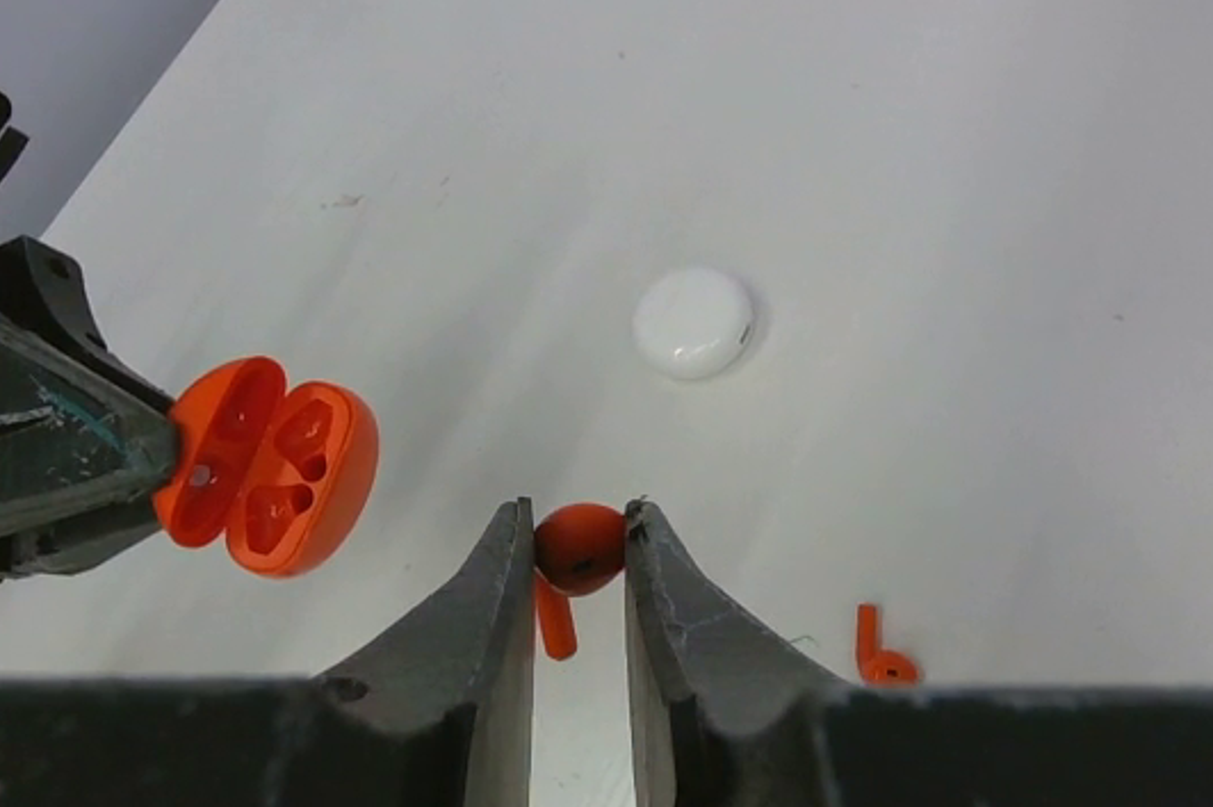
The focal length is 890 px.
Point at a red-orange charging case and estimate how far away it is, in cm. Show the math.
Location: (279, 466)
Edge pixels: (181, 435), (363, 503)
Apparent span = sqrt((363 - 181)^2 + (503 - 435)^2) = 194 px
Real span ≈ 4.5 cm
Distance = focal length * real span / apparent span = 890 * 4.5 / 194 = 20.6 cm
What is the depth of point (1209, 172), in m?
0.316
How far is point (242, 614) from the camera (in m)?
0.397
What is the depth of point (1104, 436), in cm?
29.0
